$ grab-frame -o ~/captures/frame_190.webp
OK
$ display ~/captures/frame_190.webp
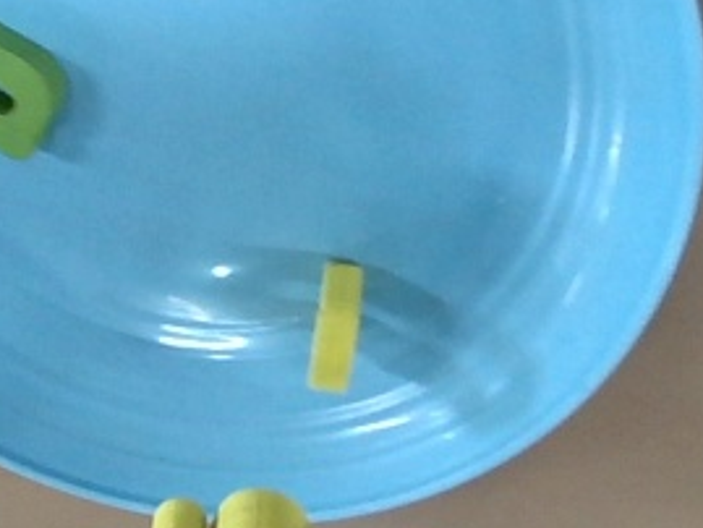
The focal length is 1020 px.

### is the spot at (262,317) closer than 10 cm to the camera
no

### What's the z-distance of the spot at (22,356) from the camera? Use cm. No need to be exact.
24

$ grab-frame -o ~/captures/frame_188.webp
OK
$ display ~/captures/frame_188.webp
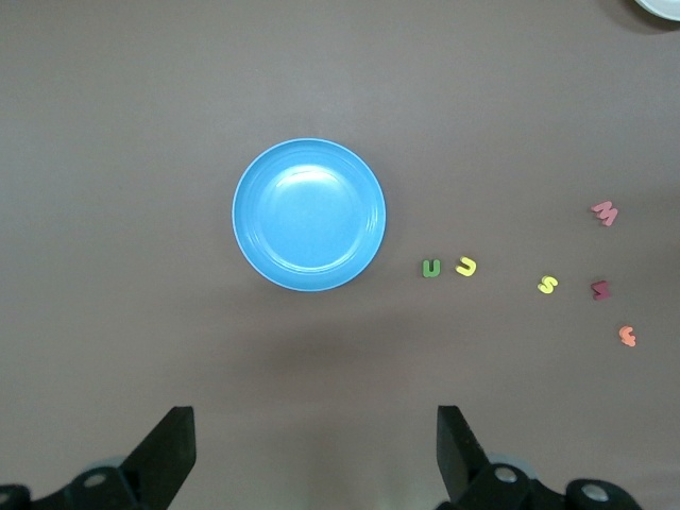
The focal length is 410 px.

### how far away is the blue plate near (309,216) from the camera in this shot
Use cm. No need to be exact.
55

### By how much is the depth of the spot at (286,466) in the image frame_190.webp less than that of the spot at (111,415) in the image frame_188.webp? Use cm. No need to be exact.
35

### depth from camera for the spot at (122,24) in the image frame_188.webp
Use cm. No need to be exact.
51

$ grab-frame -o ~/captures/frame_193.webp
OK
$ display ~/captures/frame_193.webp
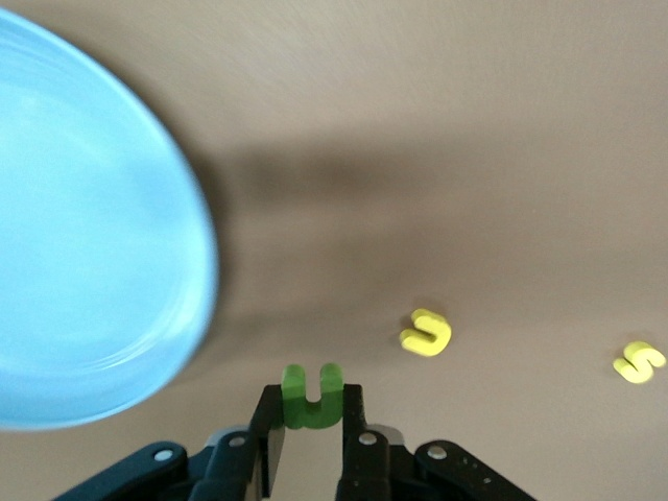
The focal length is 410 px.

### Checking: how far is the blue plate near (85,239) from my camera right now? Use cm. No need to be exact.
19

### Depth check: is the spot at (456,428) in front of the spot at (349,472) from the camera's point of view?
no

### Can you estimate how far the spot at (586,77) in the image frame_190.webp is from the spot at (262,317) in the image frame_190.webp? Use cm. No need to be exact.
9

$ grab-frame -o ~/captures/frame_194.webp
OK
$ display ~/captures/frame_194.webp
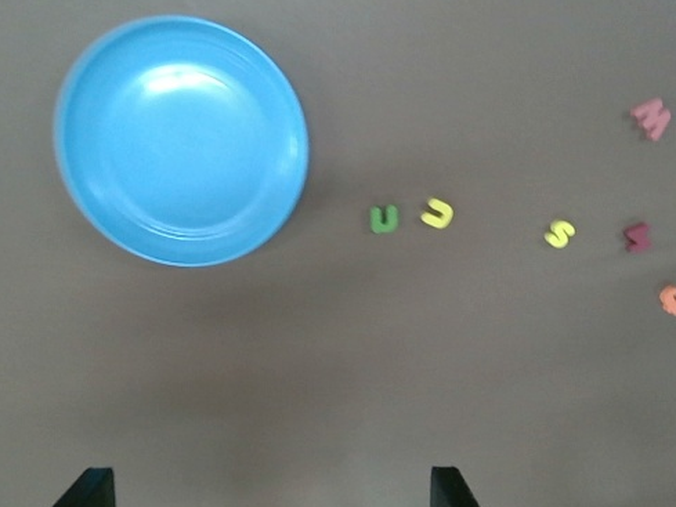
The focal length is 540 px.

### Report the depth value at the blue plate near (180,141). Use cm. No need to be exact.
44

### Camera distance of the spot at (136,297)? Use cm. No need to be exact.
48

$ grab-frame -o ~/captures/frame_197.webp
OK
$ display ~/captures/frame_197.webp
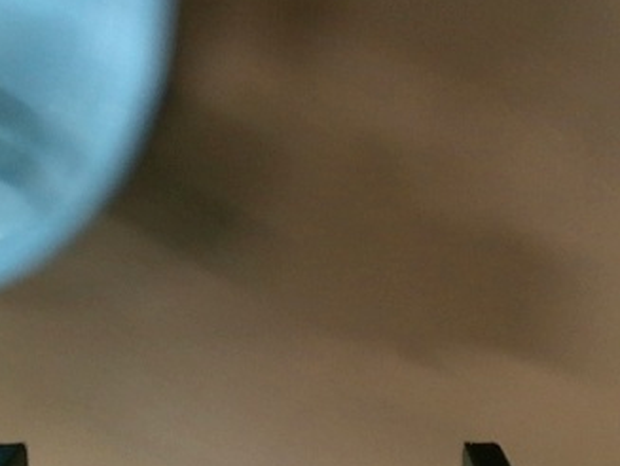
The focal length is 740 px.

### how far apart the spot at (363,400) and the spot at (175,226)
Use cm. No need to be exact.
7

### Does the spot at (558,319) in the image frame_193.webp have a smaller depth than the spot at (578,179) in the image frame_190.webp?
no

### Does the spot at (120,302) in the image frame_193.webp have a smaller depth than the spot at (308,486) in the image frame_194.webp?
yes

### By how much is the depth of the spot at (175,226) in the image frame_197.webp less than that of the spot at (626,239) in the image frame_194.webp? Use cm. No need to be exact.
34

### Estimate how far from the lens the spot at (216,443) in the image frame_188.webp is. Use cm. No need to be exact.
60

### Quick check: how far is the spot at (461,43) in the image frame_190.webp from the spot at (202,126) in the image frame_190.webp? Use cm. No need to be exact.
6

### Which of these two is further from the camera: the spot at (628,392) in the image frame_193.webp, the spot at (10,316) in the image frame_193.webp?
spot at (628,392) in the image frame_193.webp

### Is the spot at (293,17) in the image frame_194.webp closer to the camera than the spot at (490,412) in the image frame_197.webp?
no

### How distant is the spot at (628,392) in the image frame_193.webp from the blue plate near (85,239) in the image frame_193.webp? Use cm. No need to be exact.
32

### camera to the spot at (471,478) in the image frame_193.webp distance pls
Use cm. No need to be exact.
10

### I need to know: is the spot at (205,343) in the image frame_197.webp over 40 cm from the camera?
no

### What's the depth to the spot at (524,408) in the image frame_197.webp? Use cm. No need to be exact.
21

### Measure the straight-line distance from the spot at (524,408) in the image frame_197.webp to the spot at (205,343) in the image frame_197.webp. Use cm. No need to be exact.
9

